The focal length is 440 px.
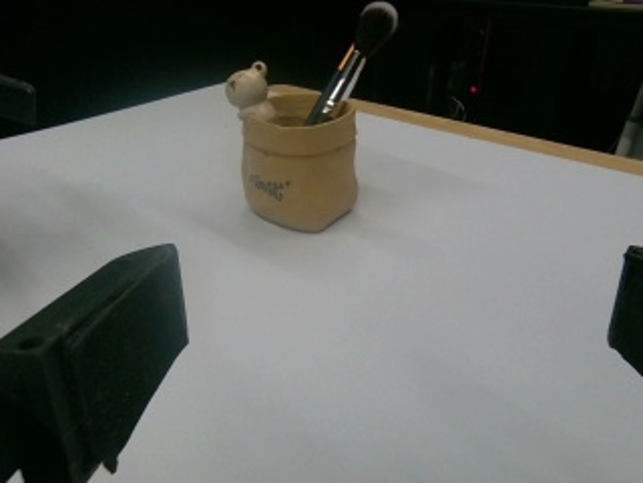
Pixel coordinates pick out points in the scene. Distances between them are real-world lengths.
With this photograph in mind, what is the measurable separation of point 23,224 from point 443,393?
323 mm

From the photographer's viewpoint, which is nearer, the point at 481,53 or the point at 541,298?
the point at 541,298

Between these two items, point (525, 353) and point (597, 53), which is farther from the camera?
point (597, 53)

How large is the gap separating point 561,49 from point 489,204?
4.711 ft

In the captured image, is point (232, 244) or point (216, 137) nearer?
point (232, 244)

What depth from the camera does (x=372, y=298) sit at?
0.248 meters

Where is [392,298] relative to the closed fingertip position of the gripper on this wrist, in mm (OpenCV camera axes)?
(23, 26, 135)

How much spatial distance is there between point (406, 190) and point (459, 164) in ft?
0.242

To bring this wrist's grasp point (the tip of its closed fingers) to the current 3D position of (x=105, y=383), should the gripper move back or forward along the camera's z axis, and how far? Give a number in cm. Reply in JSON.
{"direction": "back", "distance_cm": 4.6}

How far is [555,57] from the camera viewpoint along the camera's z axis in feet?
4.765

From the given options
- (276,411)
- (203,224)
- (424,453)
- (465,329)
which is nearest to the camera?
(424,453)

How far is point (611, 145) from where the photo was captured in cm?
147.9

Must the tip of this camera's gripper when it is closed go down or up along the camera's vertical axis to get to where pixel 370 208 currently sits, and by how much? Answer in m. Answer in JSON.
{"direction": "up", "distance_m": 0.032}

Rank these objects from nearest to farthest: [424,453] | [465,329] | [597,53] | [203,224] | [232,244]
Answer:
1. [424,453]
2. [465,329]
3. [232,244]
4. [203,224]
5. [597,53]

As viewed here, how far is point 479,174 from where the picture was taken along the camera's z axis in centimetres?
37.3

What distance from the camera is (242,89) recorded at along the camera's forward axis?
27.8 cm

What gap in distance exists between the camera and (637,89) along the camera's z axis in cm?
133.9

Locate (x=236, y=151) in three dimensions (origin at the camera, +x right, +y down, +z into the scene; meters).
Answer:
(-0.084, -0.089, 0.441)

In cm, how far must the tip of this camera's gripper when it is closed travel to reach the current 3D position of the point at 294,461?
10.4

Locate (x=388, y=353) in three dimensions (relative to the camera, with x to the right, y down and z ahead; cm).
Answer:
(3.3, 5.5, 21.3)

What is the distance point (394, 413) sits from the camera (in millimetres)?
186

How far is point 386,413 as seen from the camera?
0.186 metres

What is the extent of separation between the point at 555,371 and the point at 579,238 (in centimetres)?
12.7

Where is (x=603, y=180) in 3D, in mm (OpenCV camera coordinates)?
(242, -53, 355)

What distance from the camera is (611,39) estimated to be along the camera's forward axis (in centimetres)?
141.0

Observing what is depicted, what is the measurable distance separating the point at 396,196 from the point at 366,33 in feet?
0.401

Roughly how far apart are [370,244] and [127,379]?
23.2cm
